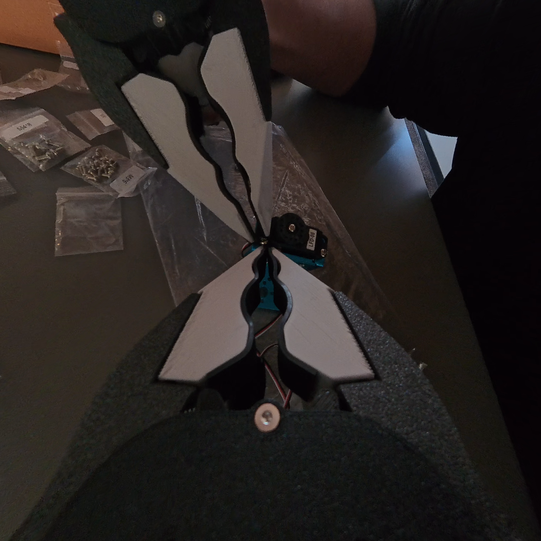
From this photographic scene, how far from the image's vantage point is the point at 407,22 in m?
0.250

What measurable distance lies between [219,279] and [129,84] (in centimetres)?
10.6

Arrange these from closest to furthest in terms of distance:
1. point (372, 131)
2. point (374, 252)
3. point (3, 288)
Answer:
point (3, 288), point (374, 252), point (372, 131)

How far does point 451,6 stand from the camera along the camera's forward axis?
225 mm

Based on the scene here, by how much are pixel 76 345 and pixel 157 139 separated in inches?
5.10

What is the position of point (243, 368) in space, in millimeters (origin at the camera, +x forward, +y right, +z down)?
(70, -8, 30)

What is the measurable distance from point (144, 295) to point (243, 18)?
0.537 feet

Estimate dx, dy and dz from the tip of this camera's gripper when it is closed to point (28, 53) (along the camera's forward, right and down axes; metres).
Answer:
(0.062, -0.229, -0.191)

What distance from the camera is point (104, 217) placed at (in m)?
0.173

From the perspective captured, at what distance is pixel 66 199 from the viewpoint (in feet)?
0.558

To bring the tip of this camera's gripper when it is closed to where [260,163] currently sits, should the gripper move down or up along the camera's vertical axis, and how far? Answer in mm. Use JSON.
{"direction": "up", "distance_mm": 46}

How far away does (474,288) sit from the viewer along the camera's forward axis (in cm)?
23.9

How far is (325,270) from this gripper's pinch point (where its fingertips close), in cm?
7.9

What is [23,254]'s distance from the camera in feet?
0.488

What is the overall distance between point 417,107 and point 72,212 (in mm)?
403

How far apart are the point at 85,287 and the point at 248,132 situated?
0.471 ft

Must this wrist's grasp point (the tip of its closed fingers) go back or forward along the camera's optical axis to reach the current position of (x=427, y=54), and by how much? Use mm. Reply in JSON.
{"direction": "forward", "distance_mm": 101}

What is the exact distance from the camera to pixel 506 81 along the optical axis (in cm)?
21.1

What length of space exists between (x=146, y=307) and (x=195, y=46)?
0.156m

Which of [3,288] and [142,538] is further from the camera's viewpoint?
[3,288]

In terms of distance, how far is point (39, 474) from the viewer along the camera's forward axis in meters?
0.113

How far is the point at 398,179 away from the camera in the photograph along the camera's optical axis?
0.996ft

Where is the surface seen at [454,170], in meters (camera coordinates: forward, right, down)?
(0.275, 0.223, -0.121)

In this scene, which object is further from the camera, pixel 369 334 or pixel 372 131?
pixel 372 131

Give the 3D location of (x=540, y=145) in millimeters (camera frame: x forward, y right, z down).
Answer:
(185, 220, -102)

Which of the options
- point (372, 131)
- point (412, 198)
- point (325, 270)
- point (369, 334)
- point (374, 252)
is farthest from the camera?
point (372, 131)

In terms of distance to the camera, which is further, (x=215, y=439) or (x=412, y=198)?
(x=412, y=198)
